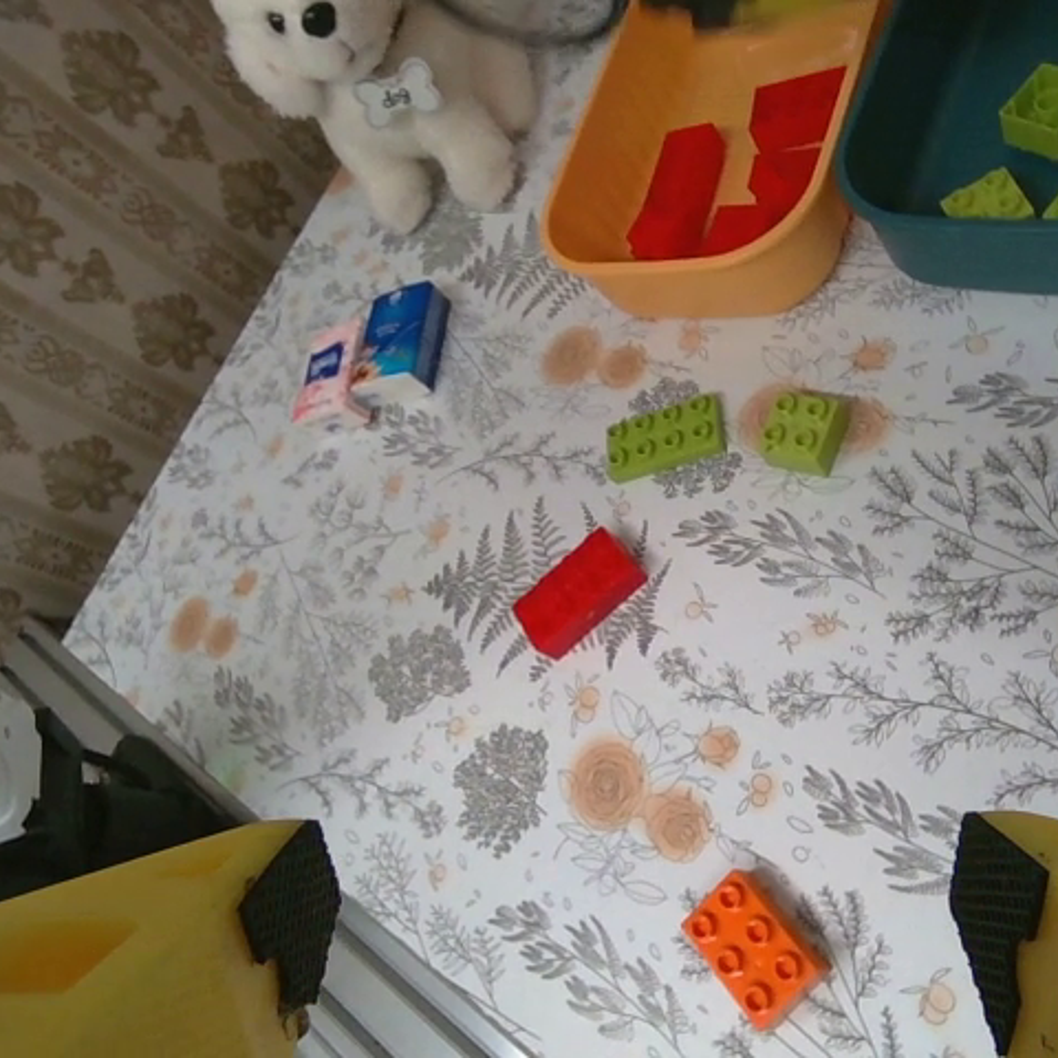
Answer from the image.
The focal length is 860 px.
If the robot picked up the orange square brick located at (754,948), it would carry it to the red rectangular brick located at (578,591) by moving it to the left in the frame.
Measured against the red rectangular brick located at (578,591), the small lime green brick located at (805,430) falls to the right in the image.
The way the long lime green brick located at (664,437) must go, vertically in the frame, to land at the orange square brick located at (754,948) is down.
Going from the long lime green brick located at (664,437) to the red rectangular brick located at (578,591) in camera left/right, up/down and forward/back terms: 4.3 cm left, 7.7 cm down and 2.0 cm back.
